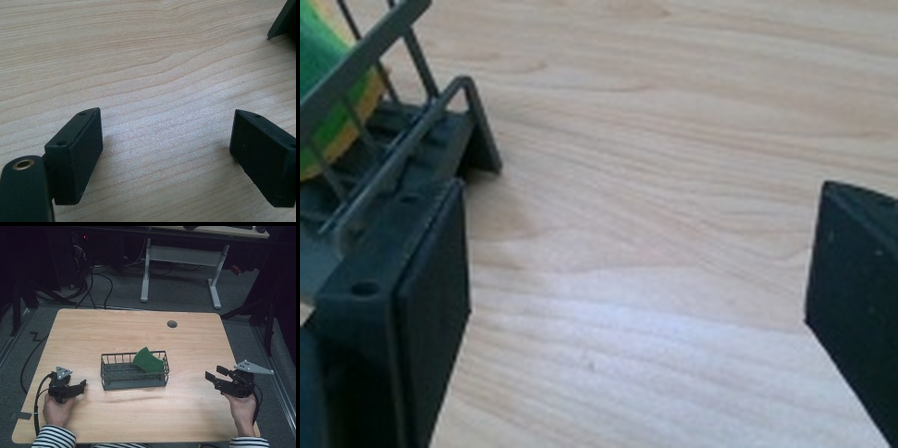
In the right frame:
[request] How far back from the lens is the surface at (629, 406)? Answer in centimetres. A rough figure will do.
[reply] The depth is 23 centimetres.
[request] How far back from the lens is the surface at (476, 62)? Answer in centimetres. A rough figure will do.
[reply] The depth is 38 centimetres.
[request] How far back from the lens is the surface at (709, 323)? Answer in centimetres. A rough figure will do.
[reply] The depth is 25 centimetres.
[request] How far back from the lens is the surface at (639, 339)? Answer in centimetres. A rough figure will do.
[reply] The depth is 25 centimetres.
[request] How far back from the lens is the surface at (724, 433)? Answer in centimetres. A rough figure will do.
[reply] The depth is 22 centimetres.
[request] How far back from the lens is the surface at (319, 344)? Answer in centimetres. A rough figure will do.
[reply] The depth is 7 centimetres.
